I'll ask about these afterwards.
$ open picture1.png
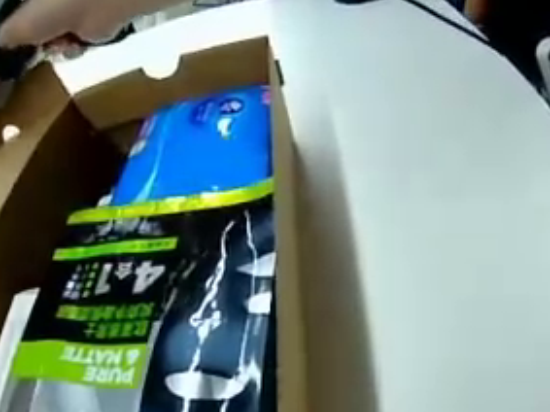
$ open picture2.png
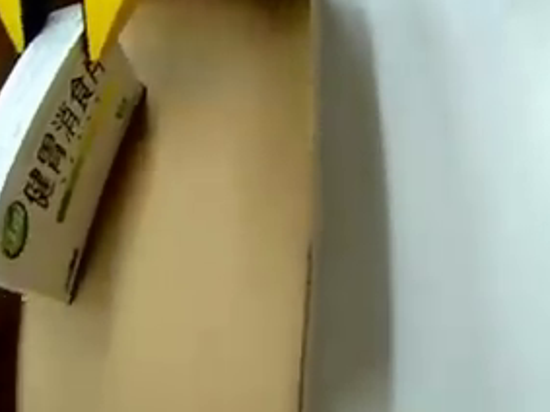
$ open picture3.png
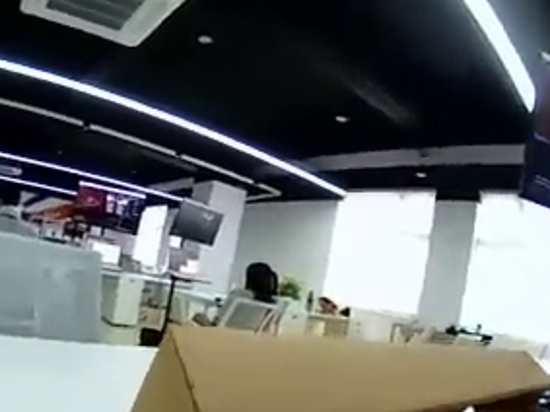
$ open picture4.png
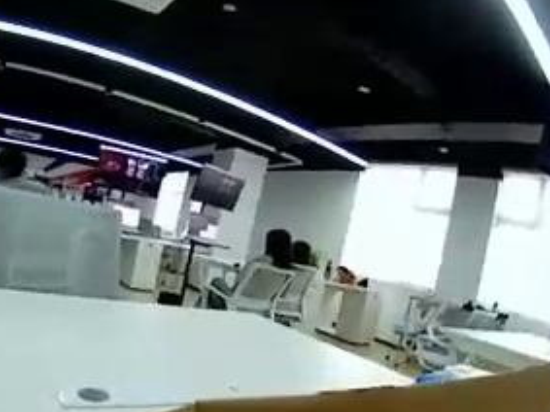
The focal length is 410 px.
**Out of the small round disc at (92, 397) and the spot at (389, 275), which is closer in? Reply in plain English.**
Pretty sure it's the small round disc at (92, 397).

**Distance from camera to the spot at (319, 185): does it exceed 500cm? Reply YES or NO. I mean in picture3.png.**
YES

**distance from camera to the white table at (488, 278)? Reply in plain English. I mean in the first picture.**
About 20.0cm from the camera.

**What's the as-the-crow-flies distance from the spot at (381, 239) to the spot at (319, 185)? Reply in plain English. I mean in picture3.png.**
approx 120.9cm

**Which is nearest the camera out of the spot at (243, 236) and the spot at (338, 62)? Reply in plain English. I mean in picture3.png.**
The spot at (338, 62) sits closer.

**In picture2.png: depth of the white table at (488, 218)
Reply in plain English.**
It's roughly 16.1cm from the lens.

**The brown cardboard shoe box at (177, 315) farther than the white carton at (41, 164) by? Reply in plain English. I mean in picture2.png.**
It's 2.4cm farther away.

